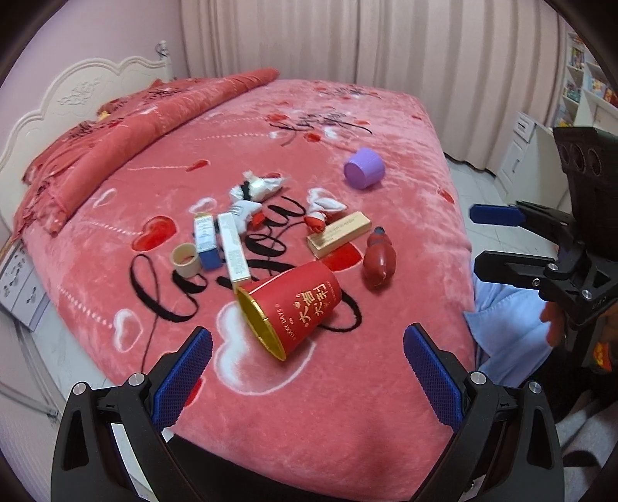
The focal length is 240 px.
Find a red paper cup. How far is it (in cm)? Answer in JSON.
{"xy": [284, 307], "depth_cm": 18.8}
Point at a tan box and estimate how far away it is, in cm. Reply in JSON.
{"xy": [352, 225], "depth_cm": 31.3}
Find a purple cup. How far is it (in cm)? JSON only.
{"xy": [363, 170], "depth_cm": 35.7}
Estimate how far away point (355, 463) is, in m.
0.15
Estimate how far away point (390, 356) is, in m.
0.21
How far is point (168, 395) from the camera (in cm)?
6.6
